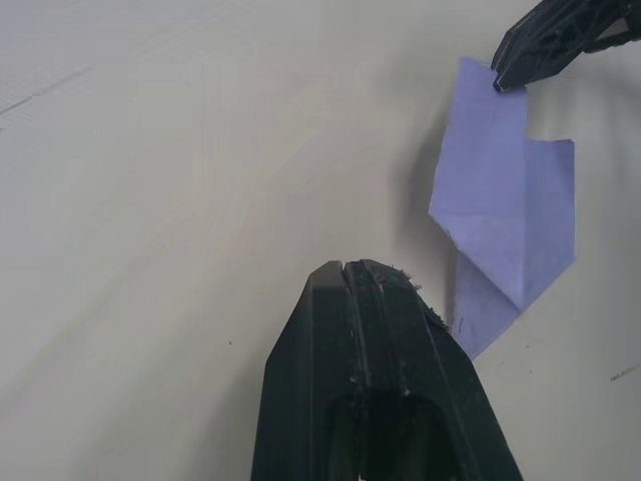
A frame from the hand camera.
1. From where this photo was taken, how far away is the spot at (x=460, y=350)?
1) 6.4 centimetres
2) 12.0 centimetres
1)
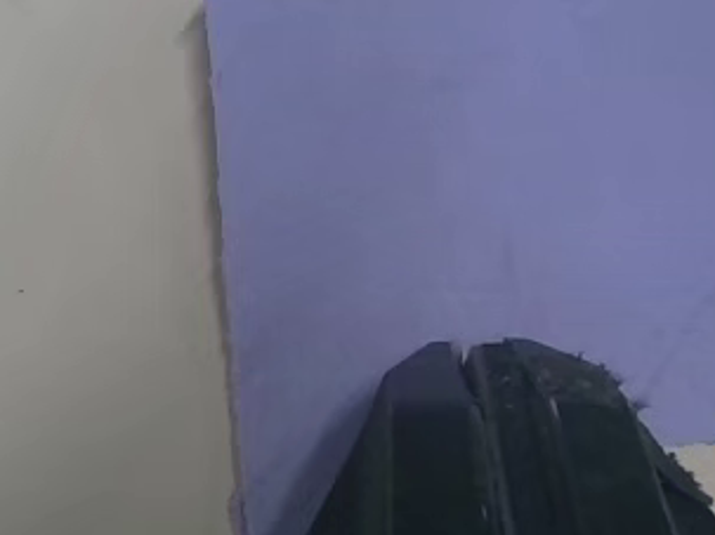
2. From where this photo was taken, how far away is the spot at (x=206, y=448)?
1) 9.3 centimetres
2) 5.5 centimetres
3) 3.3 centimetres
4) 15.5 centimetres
1)
